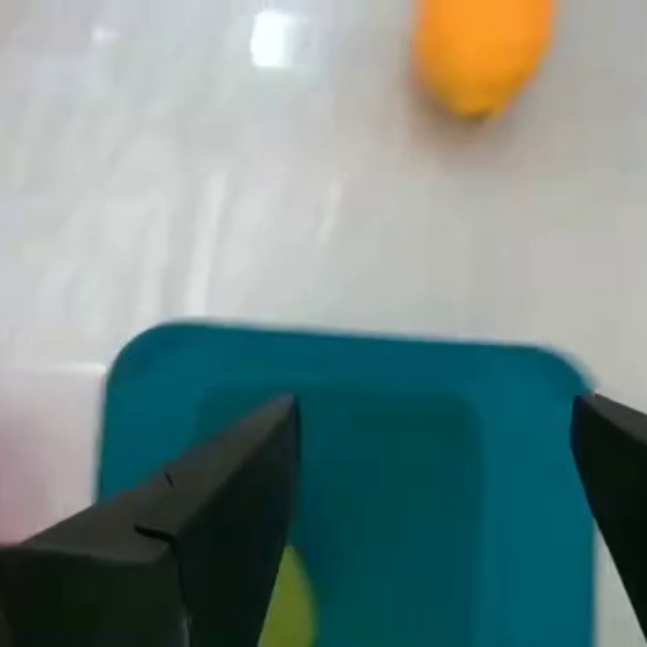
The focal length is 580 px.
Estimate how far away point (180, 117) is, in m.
0.217
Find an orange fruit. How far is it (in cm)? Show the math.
Location: (480, 36)
Edge pixels: (416, 58), (541, 58)
Span in the image = 541 - 416 = 125 px
Actual span ≈ 4.4 cm
Distance = focal length · actual span / span in the image = 580 · 4.4 / 125 = 20.4 cm
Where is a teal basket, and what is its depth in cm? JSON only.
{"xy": [441, 536], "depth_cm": 20.8}
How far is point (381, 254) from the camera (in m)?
0.221
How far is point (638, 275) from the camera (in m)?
0.235
